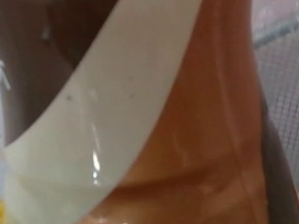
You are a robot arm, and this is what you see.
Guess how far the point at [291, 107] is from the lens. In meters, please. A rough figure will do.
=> 0.20 meters
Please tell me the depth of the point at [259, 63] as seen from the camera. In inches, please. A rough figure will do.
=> 7 inches
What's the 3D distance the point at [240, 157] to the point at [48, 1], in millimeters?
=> 33 millimeters
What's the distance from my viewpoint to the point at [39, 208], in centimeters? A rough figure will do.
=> 6 centimeters
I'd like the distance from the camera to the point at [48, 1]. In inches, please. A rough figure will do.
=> 2 inches
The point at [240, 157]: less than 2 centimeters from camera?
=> no
